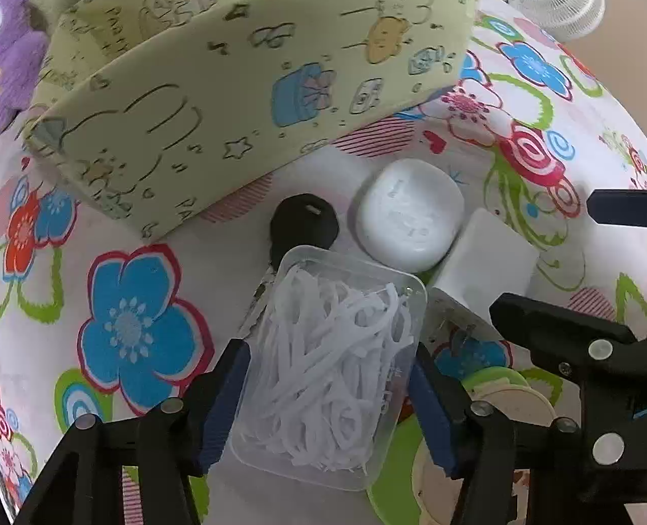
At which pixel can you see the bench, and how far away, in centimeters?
[230,266], 14.2 centimeters

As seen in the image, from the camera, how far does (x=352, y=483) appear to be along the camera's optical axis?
94mm

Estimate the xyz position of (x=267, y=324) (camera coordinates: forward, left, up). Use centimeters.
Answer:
(11.1, 2.0, -2.3)

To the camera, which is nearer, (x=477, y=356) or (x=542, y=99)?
(x=477, y=356)

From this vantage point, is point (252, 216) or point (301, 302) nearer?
point (301, 302)

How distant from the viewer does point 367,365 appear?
0.105 metres

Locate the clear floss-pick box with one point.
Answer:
(331, 367)

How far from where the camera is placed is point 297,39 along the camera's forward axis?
84 millimetres

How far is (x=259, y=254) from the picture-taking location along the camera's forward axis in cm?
14.3

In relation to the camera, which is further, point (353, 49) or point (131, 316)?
point (131, 316)

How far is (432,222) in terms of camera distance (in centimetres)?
12.7

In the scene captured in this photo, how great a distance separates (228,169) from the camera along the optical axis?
0.424ft

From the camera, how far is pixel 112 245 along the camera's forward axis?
0.146 m

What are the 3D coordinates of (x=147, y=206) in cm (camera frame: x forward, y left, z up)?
(11.7, 7.6, 2.4)

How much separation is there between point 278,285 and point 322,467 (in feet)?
0.235

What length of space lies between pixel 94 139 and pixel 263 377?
0.102 meters

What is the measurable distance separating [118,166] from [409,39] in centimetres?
12.9

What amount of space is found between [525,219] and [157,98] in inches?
7.17

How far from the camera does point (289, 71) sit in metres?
0.097
